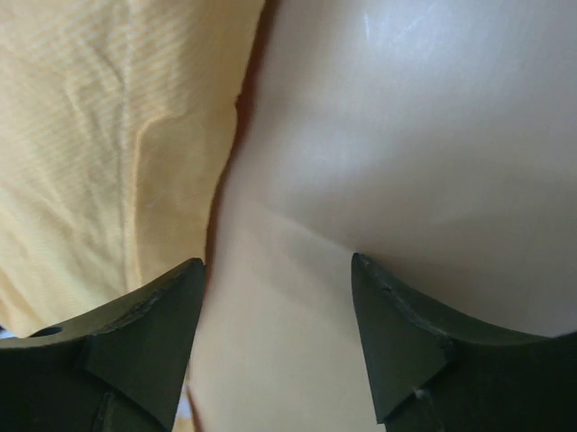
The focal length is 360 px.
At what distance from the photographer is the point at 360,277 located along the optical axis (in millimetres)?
133

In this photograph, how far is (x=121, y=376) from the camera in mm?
76

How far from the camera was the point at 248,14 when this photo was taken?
0.409ft

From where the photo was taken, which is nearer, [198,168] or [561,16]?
[561,16]

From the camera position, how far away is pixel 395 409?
3.52 inches

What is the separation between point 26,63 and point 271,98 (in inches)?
3.74

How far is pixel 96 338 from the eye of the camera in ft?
0.222

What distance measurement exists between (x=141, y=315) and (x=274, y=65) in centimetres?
10.5

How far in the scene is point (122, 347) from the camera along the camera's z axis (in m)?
0.077

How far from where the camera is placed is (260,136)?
159 mm

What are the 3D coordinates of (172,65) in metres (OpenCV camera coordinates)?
(-0.041, -0.054, 0.123)

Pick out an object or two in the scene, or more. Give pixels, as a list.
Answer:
- pillowcase (90, 135)

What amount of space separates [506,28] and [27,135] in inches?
7.27

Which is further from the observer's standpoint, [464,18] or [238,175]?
[238,175]

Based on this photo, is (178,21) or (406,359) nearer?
(406,359)

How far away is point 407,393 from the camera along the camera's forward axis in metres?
0.080

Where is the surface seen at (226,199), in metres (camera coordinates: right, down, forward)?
(-0.033, -0.010, 0.186)

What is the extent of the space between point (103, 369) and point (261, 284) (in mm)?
126
